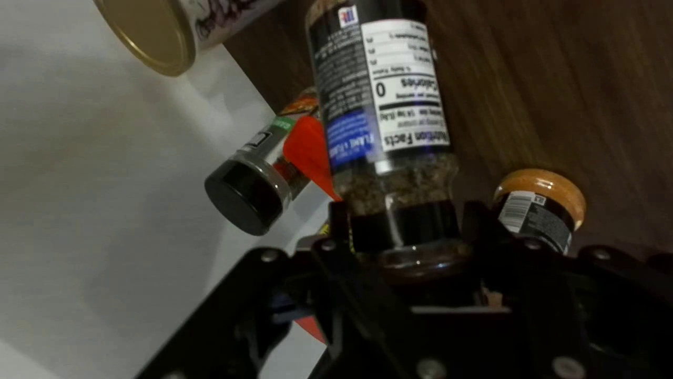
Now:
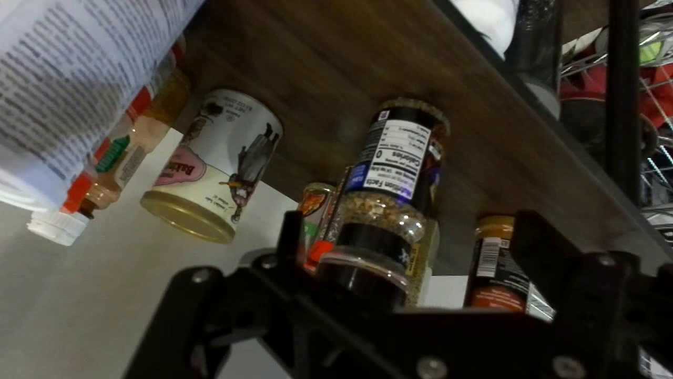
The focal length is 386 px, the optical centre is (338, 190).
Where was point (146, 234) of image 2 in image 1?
[92, 104]
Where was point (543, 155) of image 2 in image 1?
[652, 48]
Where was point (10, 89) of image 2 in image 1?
out of view
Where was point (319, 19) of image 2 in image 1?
out of view
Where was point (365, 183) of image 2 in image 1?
moved
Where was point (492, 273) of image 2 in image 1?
[517, 229]
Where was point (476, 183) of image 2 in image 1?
[528, 104]
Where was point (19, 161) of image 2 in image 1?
out of view
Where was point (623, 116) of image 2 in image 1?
out of view
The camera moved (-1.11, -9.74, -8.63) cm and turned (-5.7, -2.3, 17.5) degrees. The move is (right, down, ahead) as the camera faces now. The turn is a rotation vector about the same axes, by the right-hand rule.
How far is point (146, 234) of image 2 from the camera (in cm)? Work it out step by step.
Match in image 1: (92, 104)
Lens distortion: small
Without the rotation = (92, 104) rotated by (5.7, 2.3, -17.5) degrees = (89, 142)
Shift in y = 142 − 234 = -92 px
Pixels from centre = 142 − 190 = -48 px
Depth = (focal length × move down − pixels from centre × move ahead) ÷ shift = (386 × (-9.74) − (-48) × (-8.63)) ÷ (-92) = (-3759.64 − 414.24) ÷ (-92) = -4173.88 ÷ (-92) = 45.4 cm
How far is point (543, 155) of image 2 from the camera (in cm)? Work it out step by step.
Match in image 1: (652, 48)
Lens distortion: small
Without the rotation = (652, 48) rotated by (5.7, 2.3, -17.5) degrees = (628, -103)
Shift in y = -103 − 155 = -258 px
Pixels from centre = -103 − 190 = -293 px
Depth = (focal length × move down − pixels from centre × move ahead) ÷ shift = (386 × (-9.74) − (-293) × (-8.63)) ÷ (-258) = (-3759.64 − 2528.59) ÷ (-258) = -6288.23 ÷ (-258) = 24.4 cm
